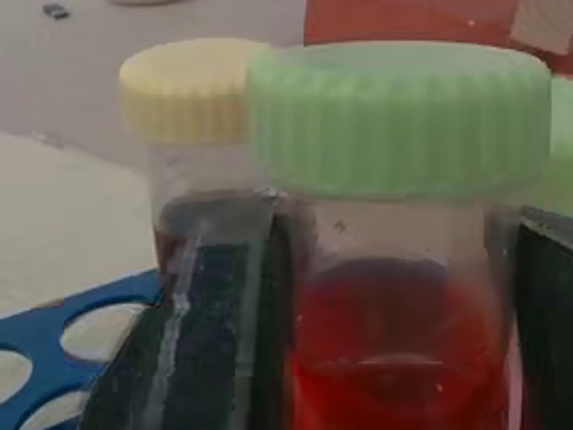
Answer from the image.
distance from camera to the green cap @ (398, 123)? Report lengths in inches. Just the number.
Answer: 3.0
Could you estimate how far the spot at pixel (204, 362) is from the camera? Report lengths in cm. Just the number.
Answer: 6.6
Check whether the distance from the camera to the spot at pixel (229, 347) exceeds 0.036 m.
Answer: Yes.
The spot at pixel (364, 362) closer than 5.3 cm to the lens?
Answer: No.
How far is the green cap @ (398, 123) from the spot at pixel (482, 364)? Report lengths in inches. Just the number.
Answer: 1.2
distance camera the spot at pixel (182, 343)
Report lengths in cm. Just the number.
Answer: 6.9
